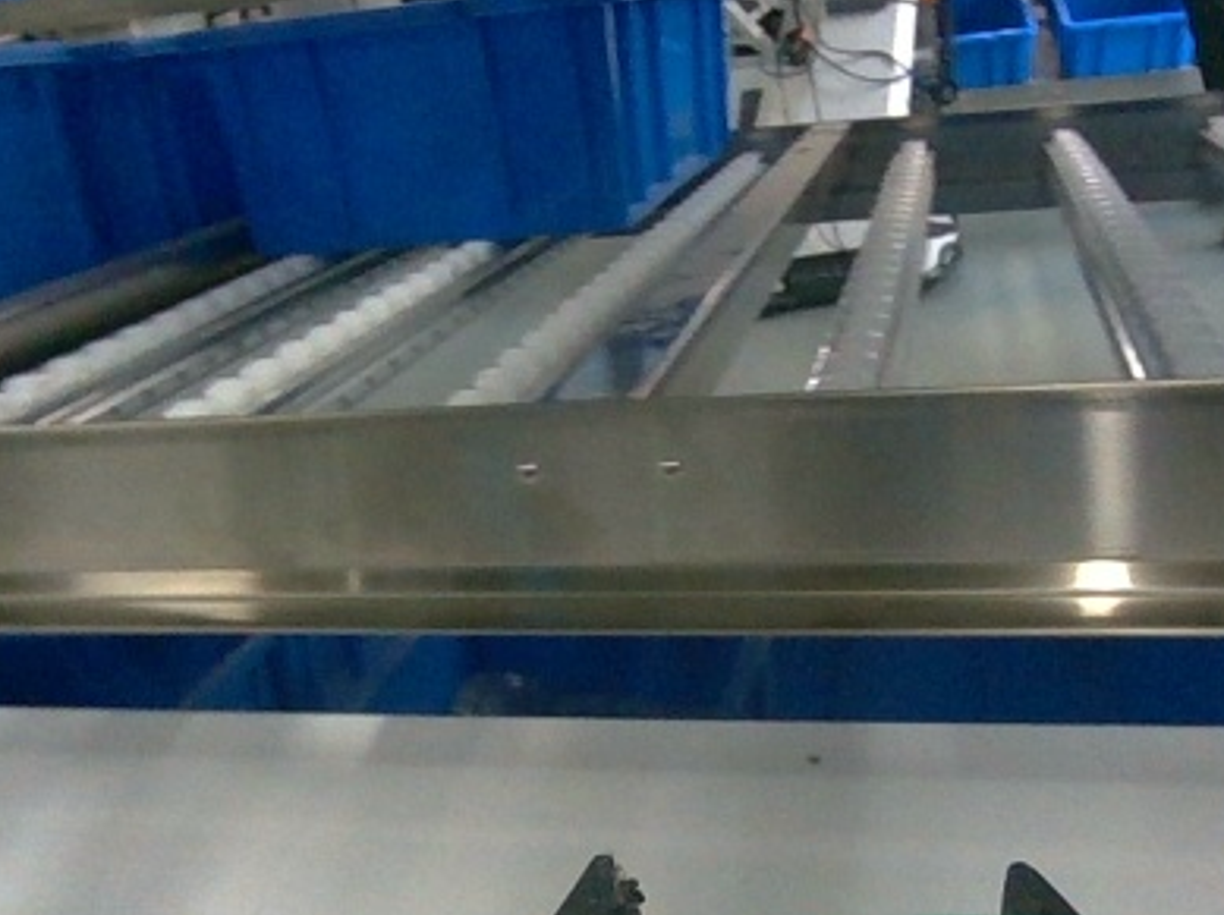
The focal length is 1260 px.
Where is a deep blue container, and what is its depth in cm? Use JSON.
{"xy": [517, 111], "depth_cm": 91.7}
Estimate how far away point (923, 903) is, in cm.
48.0
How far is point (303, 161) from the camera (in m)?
0.96
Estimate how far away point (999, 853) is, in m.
0.50
